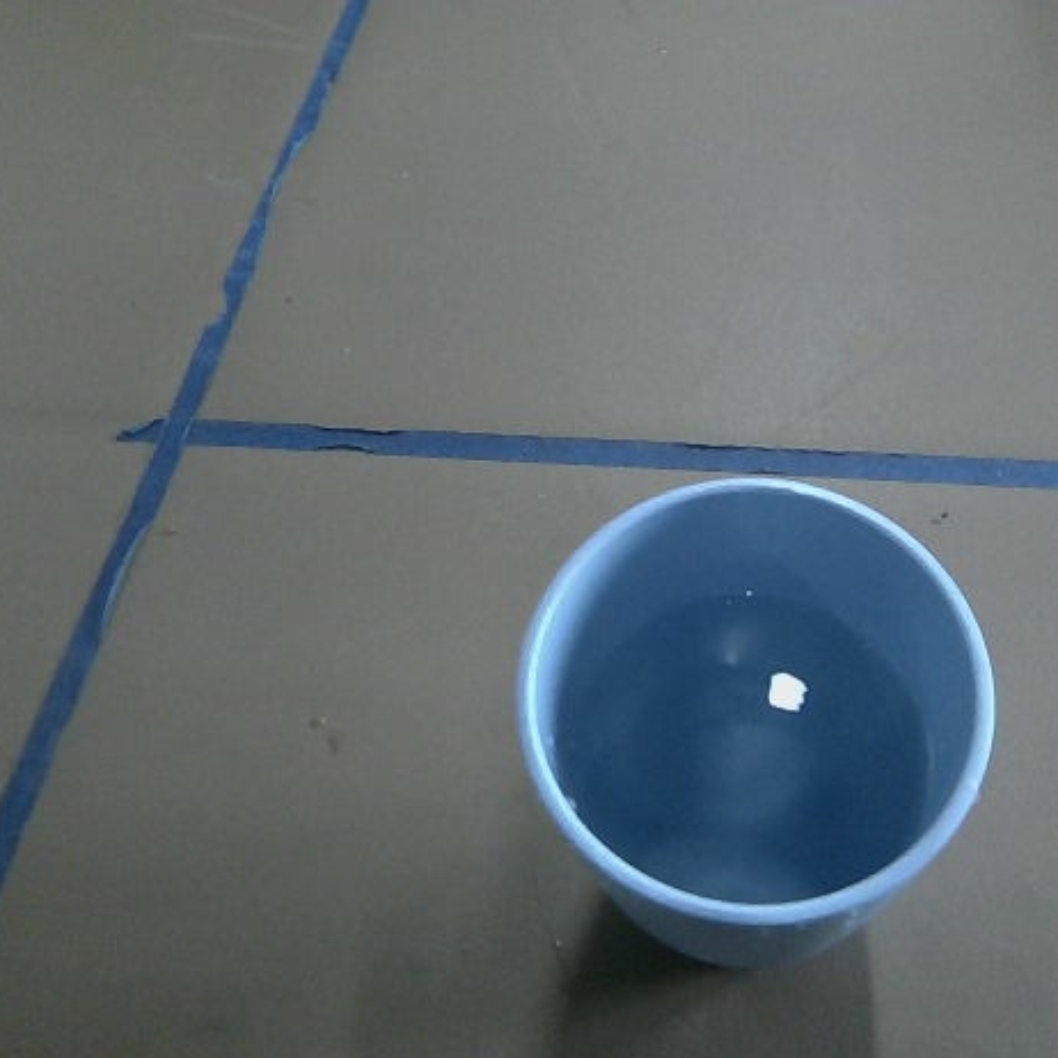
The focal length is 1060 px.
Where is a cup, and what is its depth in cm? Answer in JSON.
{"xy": [809, 628], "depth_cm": 22.3}
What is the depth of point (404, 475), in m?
0.326
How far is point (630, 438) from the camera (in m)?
0.331
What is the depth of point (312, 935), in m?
0.256
